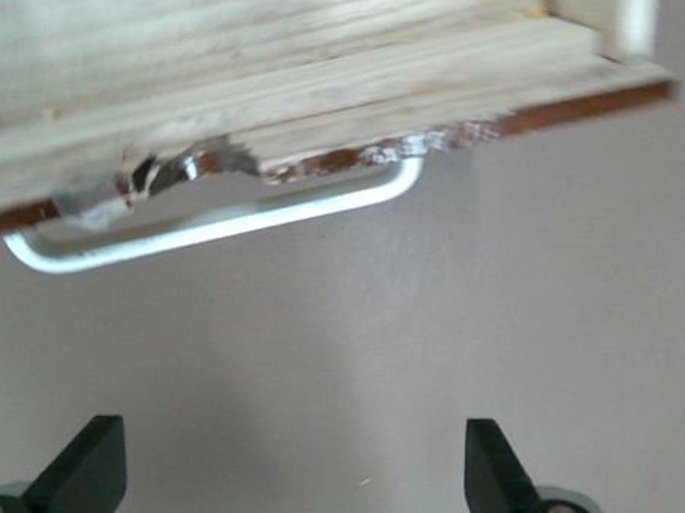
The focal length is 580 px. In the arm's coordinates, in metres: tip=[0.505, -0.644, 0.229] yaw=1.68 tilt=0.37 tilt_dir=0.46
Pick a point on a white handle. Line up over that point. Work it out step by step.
White handle: at (48, 256)
Spot straight below the gripper: (265, 177)
Gap right in the image: about -0.125 m
Gap up in the image: about -0.020 m
Image right, in the arm's axes = (cos(yaw), sin(yaw)) = (cos(1.68), sin(1.68)) = (-0.109, 0.994)
Image up, in the arm's axes = (-sin(yaw), cos(yaw)) = (-0.994, -0.109)
Move = gap right * image right + gap up * image up = -0.125 * (-0.109, 0.994) + (-0.020) * (-0.994, -0.109) = (0.034, -0.122) m
New position = tip + move = (0.505, -0.644) + (0.034, -0.122) = (0.539, -0.766) m
Length of the move = sqrt(0.034^2 + (-0.122)^2) = 0.127 m
Lined up already (within 0.02 m)? 0.127 >= 0.02, so no
